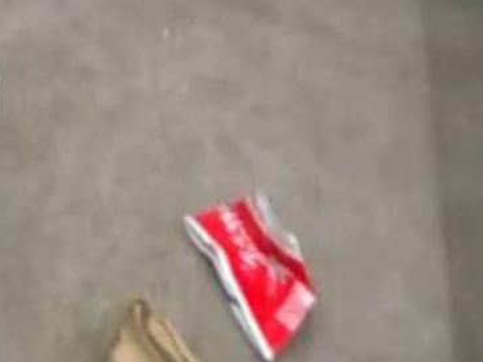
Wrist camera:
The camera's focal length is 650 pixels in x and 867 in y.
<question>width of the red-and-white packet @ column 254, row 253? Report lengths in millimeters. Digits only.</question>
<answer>85</answer>
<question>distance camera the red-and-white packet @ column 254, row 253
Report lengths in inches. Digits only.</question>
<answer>27.1</answer>
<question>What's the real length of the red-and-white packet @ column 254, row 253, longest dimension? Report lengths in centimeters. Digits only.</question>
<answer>14.7</answer>
